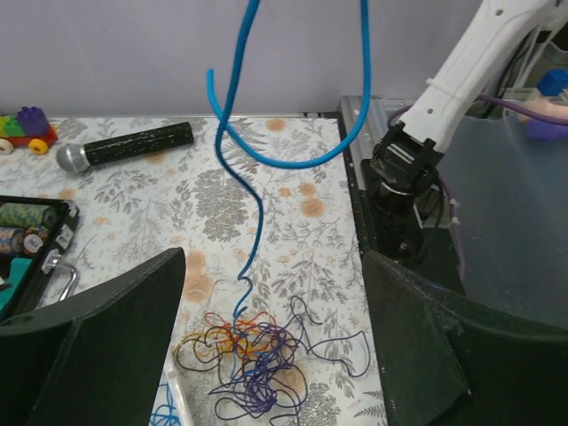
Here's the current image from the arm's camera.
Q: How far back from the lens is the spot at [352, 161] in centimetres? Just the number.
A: 62.6
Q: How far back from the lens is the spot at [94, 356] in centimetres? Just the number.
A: 7.6
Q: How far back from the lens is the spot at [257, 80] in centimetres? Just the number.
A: 69.2
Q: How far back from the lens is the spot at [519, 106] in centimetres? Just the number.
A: 64.8
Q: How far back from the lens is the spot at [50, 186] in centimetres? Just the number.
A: 58.7
